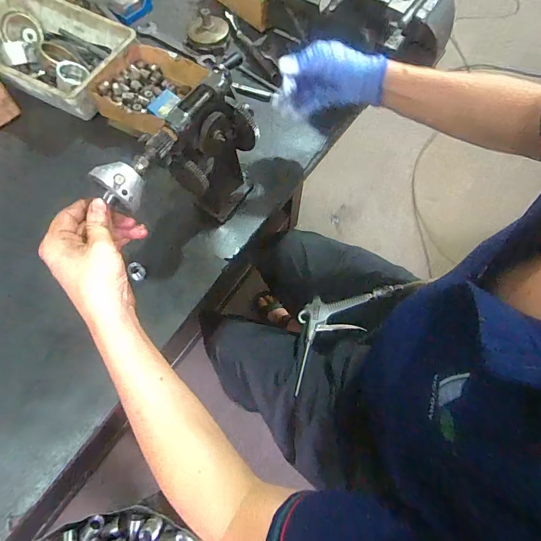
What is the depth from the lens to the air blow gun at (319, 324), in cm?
58.3
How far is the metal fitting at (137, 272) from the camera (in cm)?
46.8
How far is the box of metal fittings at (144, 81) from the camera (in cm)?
58.1
